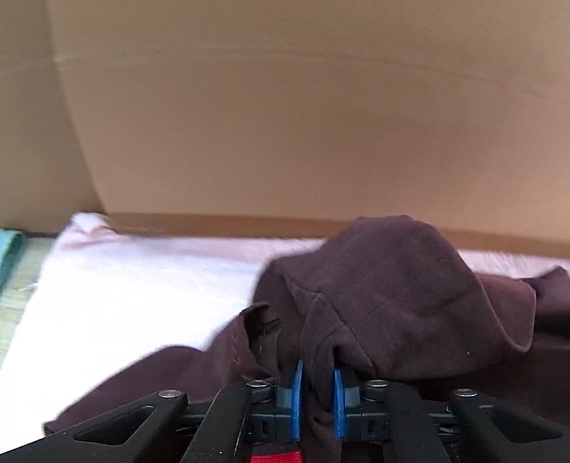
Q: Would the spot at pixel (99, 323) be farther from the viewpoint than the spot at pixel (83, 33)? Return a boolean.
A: true
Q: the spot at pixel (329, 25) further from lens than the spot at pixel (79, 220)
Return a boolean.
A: false
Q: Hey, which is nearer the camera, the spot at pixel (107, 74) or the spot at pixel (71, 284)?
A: the spot at pixel (107, 74)
